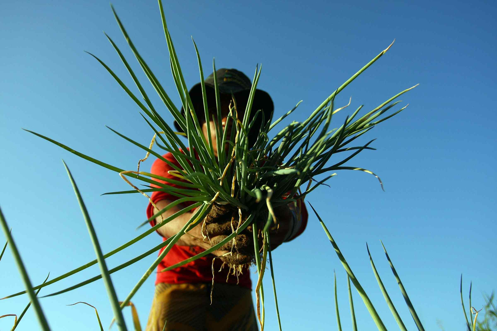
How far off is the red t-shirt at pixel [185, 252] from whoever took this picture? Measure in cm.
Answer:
Its depth is about 137.2 cm.
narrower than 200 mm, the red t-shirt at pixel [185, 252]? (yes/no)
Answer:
no
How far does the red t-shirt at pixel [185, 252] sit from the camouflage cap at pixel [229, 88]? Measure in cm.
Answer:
Approximately 52.4 cm.
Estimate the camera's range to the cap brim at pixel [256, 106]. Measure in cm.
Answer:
Roughly 150.6 cm.
